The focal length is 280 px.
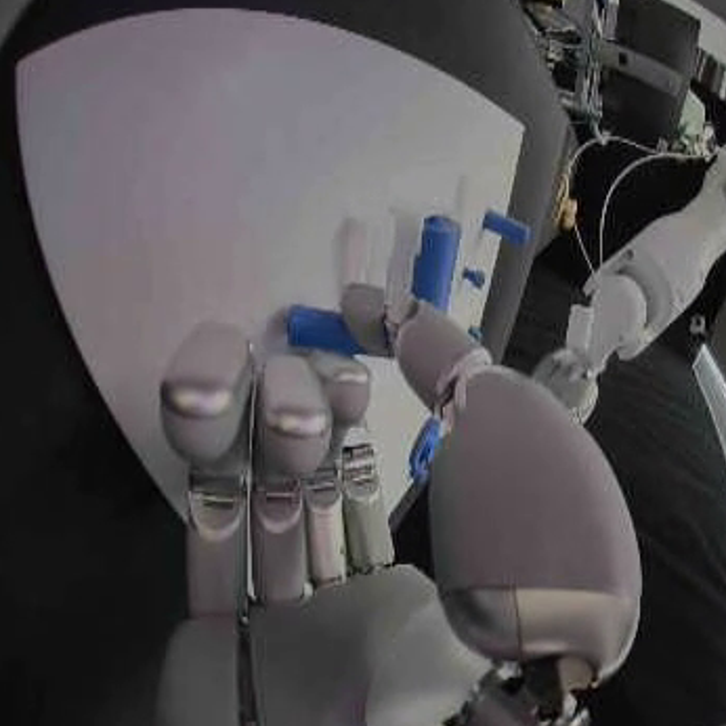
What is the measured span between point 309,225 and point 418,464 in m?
0.299

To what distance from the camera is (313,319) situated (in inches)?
5.05

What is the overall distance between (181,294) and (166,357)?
0.020 metres

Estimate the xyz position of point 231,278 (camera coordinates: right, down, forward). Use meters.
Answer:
(-0.051, -0.027, 0.103)

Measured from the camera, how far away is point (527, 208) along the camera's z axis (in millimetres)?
406

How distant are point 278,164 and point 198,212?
34mm

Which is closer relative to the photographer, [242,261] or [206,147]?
[206,147]

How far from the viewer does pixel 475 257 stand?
0.275 m

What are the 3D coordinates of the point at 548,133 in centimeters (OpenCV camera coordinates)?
(30.6, -33.3, 36.8)

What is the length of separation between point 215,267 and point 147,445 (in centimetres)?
6.2

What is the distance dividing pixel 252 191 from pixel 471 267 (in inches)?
9.32

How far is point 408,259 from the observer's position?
0.612 feet

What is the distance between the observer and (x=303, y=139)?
0.336 feet

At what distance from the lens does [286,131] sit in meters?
0.096

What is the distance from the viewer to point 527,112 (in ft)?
0.873

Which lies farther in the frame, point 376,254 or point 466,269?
point 466,269

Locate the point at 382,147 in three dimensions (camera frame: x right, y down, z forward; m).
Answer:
(0.008, -0.091, 0.134)

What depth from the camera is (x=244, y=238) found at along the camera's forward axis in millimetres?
101

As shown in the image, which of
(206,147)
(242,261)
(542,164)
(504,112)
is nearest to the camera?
(206,147)

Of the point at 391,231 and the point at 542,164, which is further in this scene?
the point at 542,164

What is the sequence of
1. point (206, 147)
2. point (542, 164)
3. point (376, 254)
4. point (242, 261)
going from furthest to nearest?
point (542, 164) → point (376, 254) → point (242, 261) → point (206, 147)

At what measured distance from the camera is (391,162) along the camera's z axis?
0.143 meters
